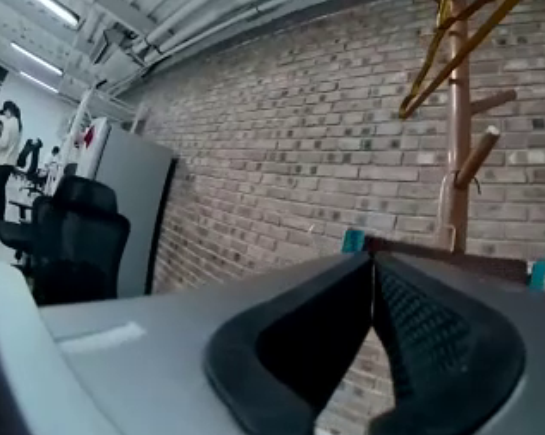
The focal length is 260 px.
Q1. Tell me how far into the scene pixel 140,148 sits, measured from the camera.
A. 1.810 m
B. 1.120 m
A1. A. 1.810 m

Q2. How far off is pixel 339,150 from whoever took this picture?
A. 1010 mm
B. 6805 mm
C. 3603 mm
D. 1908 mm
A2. A. 1010 mm

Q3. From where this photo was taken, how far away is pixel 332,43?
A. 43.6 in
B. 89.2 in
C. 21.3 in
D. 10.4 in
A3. A. 43.6 in

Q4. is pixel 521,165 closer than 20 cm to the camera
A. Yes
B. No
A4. B. No

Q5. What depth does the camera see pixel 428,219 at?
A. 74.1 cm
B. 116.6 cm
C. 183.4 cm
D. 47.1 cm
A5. A. 74.1 cm

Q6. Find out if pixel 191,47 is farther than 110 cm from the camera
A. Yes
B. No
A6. A. Yes

